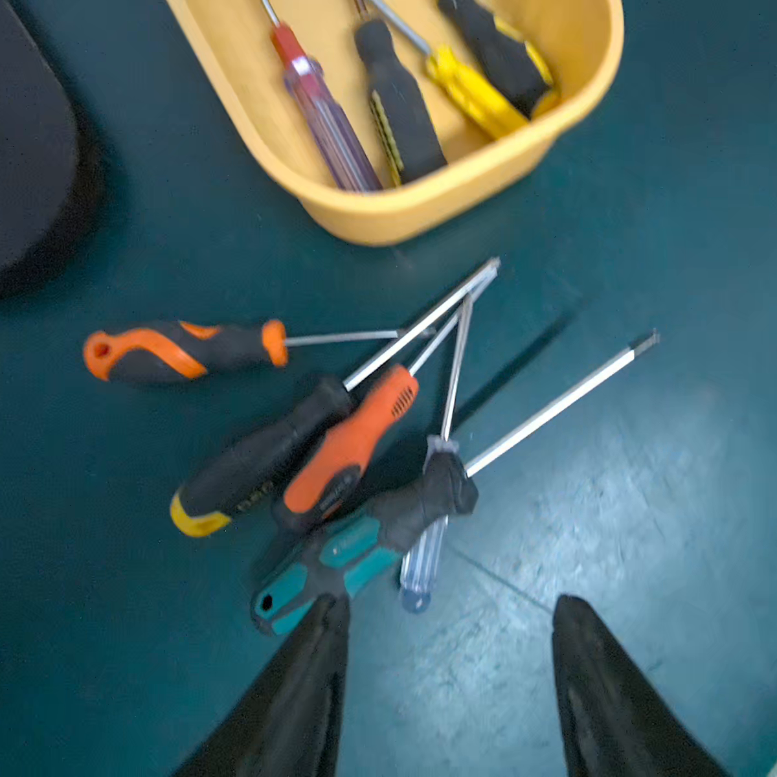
After rotating the frame by 180°, which direction from the black-handled screwdriver @ (400, 111), right or left, would you look to find the orange-handled screwdriver @ (162, 351)?
Options: right | left
=> right
Sweeping your gaze from the left side of the picture, which of the black-handled screwdriver @ (400, 111) or the orange-handled screwdriver @ (162, 351) would you notice earlier?
Options: the black-handled screwdriver | the orange-handled screwdriver
=> the orange-handled screwdriver
Treated as a south-up map, would the black-handled screwdriver @ (400, 111) lie to the north of the orange-handled screwdriver @ (162, 351)?
Options: yes | no
=> no
